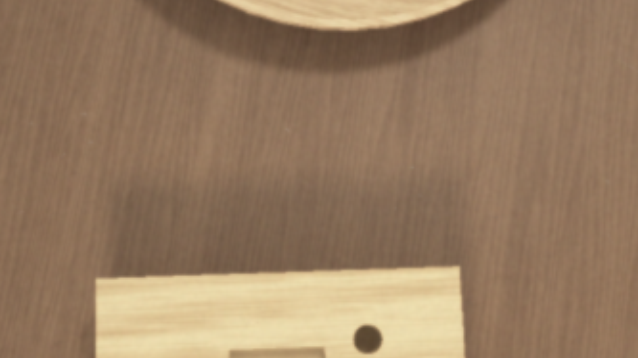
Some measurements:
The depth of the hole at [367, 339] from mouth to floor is 0.7 inches.
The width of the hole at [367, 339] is 0.6 inches.
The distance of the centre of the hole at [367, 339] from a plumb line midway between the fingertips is 1.0 inches.
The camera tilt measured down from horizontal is 80°.
